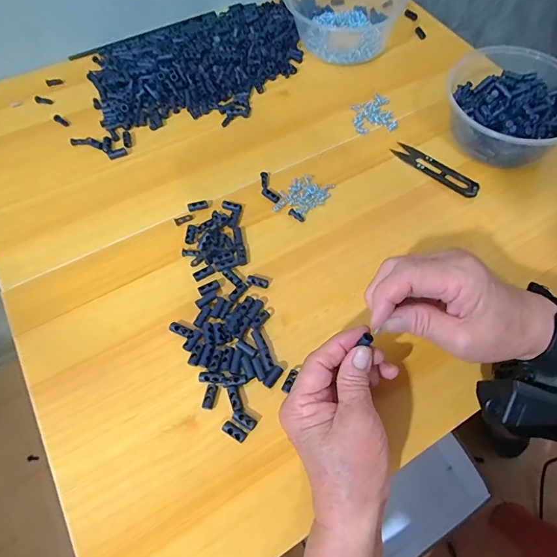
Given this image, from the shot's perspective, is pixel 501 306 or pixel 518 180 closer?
pixel 501 306

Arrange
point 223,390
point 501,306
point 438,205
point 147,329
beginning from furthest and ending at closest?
point 438,205
point 147,329
point 223,390
point 501,306

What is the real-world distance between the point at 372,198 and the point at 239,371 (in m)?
0.208

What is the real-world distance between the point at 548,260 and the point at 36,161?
50.5 cm

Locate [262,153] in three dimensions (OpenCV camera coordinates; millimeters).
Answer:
(-12, -128, 415)

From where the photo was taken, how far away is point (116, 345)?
0.329m

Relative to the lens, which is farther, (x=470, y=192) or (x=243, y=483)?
(x=470, y=192)

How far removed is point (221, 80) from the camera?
1.503 feet

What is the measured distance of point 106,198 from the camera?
1.330 feet

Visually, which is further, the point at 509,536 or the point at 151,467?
the point at 509,536

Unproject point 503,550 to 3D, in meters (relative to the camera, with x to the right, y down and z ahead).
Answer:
(0.312, 0.377, 0.478)

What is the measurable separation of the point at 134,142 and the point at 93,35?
6.87 inches

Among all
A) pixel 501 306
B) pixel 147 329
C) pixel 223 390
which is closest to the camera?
pixel 501 306

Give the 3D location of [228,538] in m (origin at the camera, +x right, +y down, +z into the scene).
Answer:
(-0.030, 0.169, 0.251)

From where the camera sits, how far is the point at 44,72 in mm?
497

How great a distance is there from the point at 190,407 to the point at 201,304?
8.2 centimetres

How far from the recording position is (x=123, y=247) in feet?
1.219

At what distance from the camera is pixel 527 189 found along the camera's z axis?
36.5cm

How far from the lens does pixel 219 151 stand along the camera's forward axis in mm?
422

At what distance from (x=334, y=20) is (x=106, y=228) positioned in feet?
1.245

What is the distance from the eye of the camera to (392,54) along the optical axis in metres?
0.476

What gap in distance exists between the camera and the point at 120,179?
16.33 inches

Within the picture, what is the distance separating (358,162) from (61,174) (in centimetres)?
29.6
